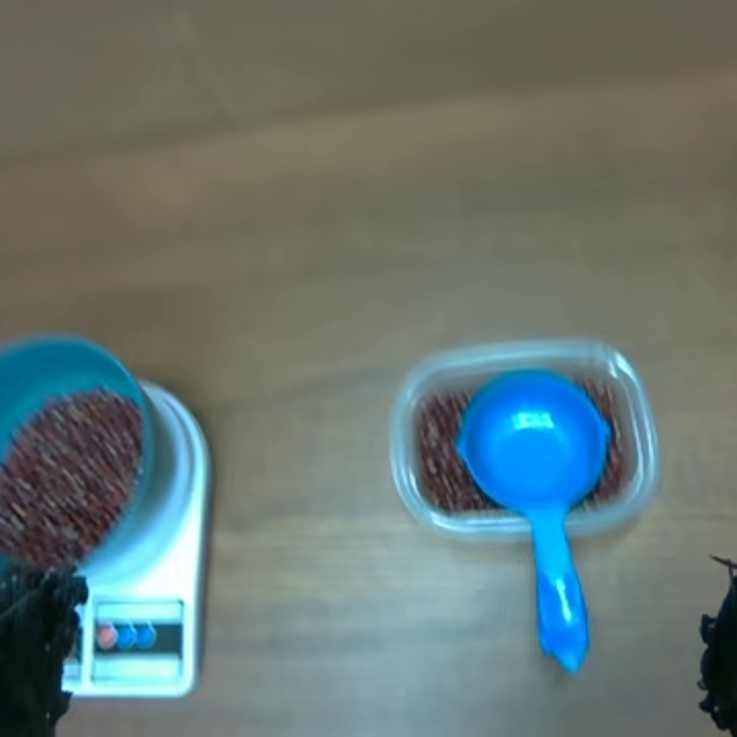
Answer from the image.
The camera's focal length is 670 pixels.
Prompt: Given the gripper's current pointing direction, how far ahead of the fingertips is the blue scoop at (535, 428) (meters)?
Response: 0.323 m

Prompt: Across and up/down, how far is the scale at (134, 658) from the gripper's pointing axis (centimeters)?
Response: left: 18.5 cm, down: 30.1 cm

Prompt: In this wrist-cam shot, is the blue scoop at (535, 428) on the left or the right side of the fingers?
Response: right

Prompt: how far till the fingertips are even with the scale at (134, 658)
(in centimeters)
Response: 25.6 cm

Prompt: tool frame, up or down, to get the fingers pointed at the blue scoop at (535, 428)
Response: down

